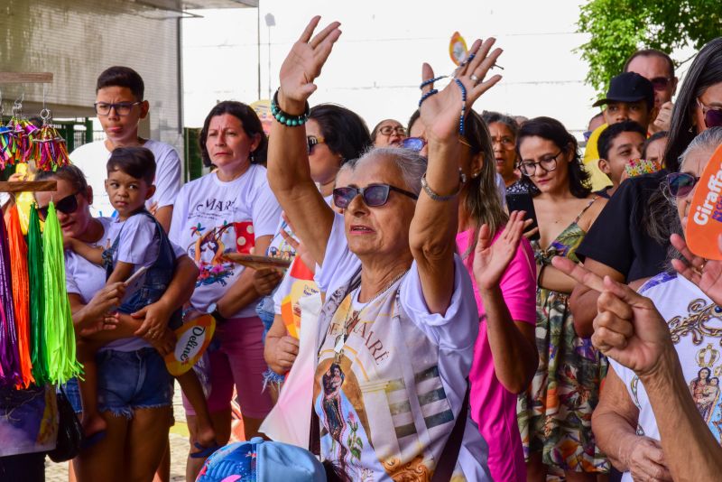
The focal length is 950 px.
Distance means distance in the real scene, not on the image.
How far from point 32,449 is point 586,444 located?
2.32 m

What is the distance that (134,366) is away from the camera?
4.15 meters

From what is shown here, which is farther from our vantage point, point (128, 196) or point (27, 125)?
point (128, 196)

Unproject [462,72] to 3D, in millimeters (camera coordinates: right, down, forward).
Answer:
(241, -400, 2258)

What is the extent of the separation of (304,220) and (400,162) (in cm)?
41

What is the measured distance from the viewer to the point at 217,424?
15.7 ft

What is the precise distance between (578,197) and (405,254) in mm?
2163

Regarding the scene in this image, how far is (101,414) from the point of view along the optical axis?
13.3 feet

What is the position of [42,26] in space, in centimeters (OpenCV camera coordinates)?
(-455, -306, 1357)

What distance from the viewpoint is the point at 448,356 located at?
7.84 ft

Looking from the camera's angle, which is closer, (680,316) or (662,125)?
(680,316)

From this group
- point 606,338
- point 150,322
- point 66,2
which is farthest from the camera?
point 66,2

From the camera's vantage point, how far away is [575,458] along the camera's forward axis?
420 centimetres

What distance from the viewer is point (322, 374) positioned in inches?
99.1

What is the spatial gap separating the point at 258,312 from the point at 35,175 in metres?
1.12

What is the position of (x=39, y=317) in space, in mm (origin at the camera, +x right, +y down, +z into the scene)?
(-1119, 265, 3301)

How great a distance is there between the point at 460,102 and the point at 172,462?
413 cm

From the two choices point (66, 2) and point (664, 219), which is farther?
point (66, 2)

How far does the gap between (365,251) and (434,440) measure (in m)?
0.55

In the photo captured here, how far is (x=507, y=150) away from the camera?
17.1ft

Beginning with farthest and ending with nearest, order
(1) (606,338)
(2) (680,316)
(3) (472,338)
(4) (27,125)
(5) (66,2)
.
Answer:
(5) (66,2)
(4) (27,125)
(3) (472,338)
(2) (680,316)
(1) (606,338)

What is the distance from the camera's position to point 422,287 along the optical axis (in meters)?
2.36

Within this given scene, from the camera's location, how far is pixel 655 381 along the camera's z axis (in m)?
1.57
